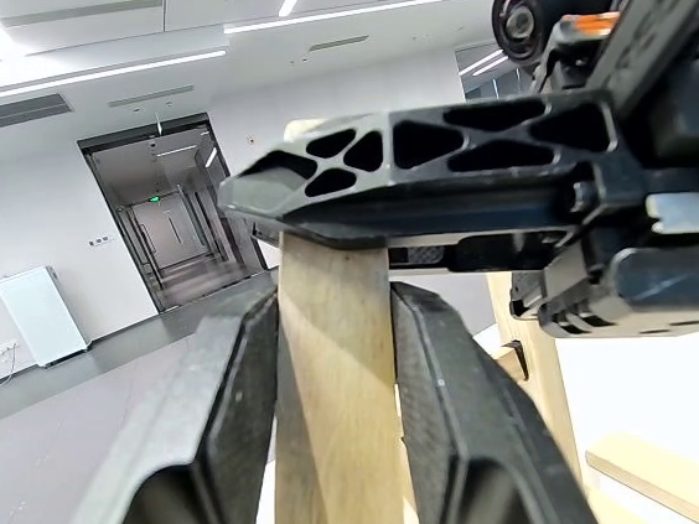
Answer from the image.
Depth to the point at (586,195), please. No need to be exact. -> Maybe 8 cm.
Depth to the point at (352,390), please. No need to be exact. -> Maybe 9 cm.
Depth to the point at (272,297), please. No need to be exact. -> Maybe 9 cm.
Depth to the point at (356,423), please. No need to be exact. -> Maybe 8 cm.
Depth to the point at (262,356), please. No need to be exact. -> Maybe 8 cm.
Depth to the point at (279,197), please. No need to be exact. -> Maybe 9 cm.
